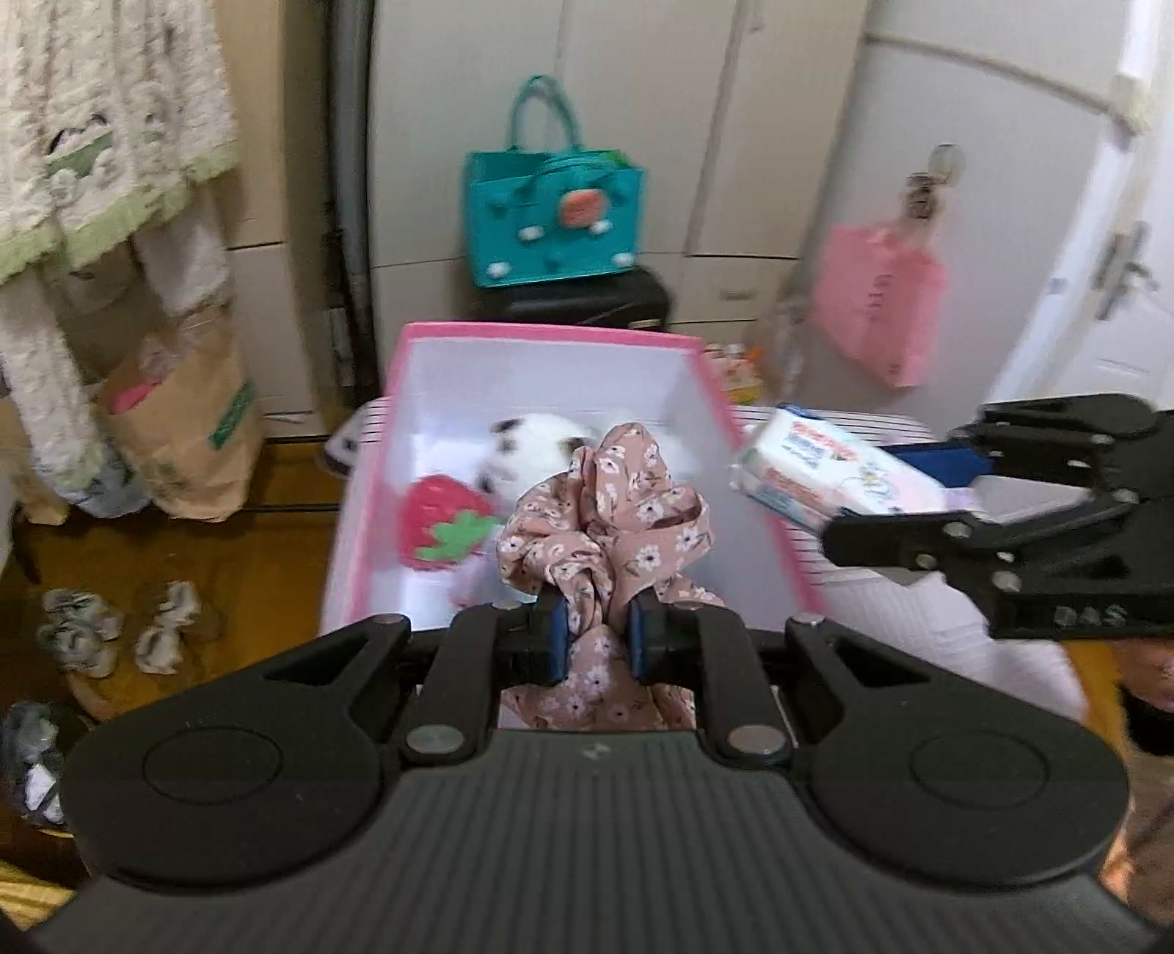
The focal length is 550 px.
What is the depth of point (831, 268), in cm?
108.1
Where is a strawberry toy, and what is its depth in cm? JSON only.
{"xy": [439, 533], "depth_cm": 31.6}
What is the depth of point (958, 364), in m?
0.878
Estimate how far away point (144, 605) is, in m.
0.826
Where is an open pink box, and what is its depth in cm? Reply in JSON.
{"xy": [547, 340], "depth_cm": 36.9}
